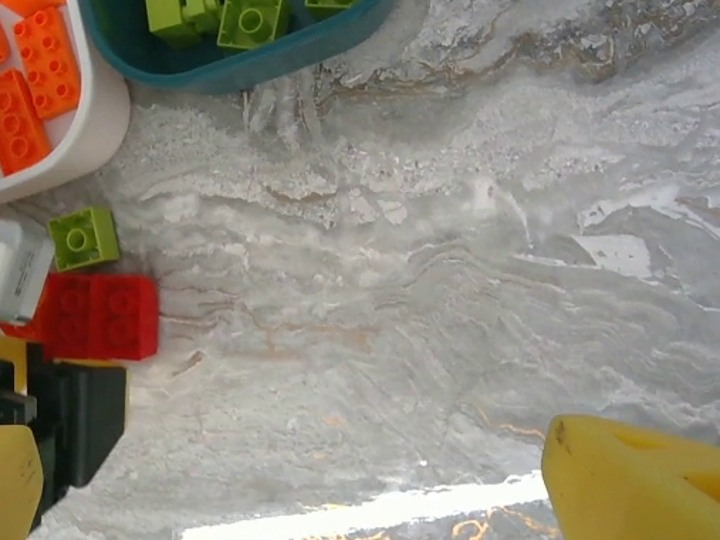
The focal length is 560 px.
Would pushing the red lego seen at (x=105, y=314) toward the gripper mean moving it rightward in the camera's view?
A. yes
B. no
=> A. yes
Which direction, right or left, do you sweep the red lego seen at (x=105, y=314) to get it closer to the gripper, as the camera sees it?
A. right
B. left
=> A. right
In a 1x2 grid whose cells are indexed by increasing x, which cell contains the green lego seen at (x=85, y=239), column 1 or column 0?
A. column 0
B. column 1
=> A. column 0
